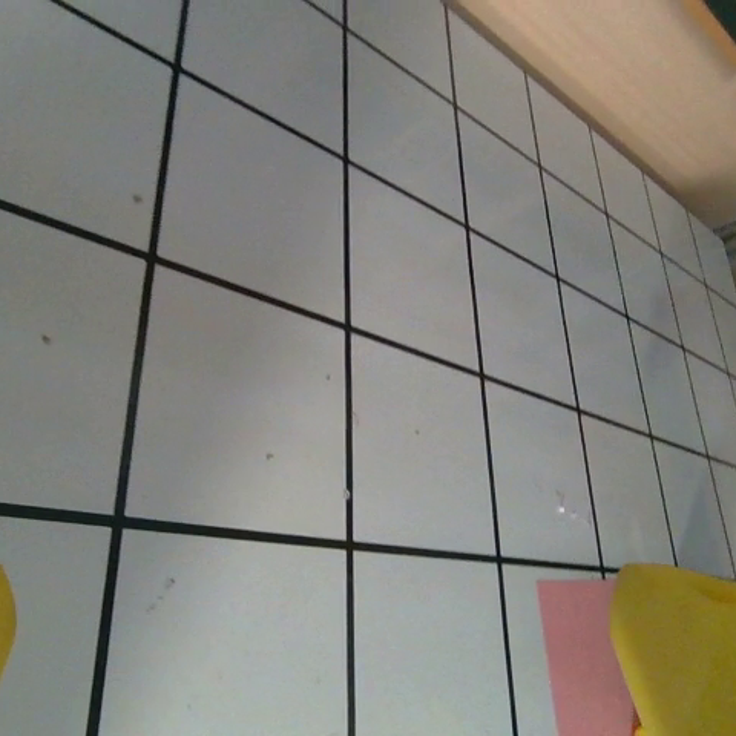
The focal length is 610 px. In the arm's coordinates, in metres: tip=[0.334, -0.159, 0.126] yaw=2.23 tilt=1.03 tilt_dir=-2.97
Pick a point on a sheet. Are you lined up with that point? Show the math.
Sheet: pixel (580, 660)
Where the gripper would land if lowered straight down: (61, 605)
Offset right in the picture ≈ 0.275 m
Offset up in the picture ≈ -0.022 m
Picture right, in the arm's axes = (cos(yaw), sin(yaw)) = (cos(2.23), sin(2.23)) = (-0.612, 0.790)
Picture up, in the arm's axes = (-sin(yaw), cos(yaw)) = (-0.790, -0.612)
Move = offset right × picture right + offset up × picture up = 0.275 × (-0.612, 0.790) + (-0.022) × (-0.790, -0.612) = (-0.151, 0.231) m
Target = tip + move = (0.334, -0.159) + (-0.151, 0.231) = (0.183, 0.072) m
Distance to move = √((-0.151)² + 0.231²) = 0.276 m
Lined up (within 0.02 m)? 0.276 ≥ 0.02, so no
